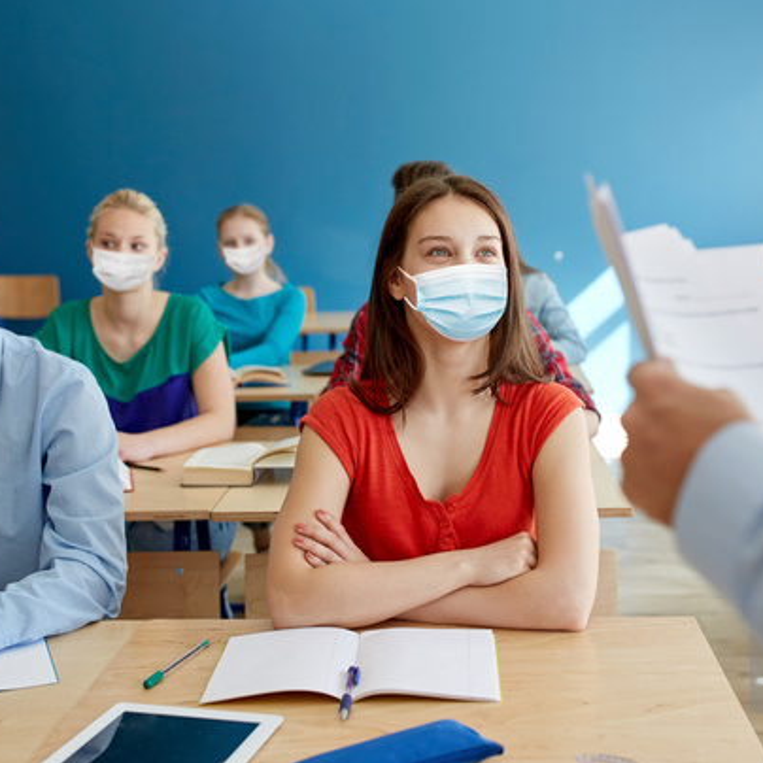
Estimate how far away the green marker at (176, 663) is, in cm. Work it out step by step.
Opposite edges: (143, 688), (208, 640)
True size parallel to the image plane ≈ 11.1 cm
Size in the image = √((208 - 143)² + (688 - 640)²) = 81 px
Focal length ≈ 1030 px
Distance from the camera = focal length · true size / size in the image = 1030 · 11.1 / 81 = 141.1 cm
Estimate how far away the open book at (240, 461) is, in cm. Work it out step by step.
Opposite edges: (184, 464), (294, 454)
True size parallel to the image plane ≈ 27.5 cm
Size in the image = √((294 - 184)² + (464 - 454)²) = 110 px
Distance from the camera = focal length · true size / size in the image = 1030 · 27.5 / 110 = 257.5 cm
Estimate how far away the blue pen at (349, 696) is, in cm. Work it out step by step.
Opposite edges: (355, 665), (343, 720)
True size parallel to the image plane ≈ 7.3 cm
Size in the image = √((355 - 343)² + (720 - 665)²) = 56 px
Distance from the camera = focal length · true size / size in the image = 1030 · 7.3 / 56 = 134.3 cm
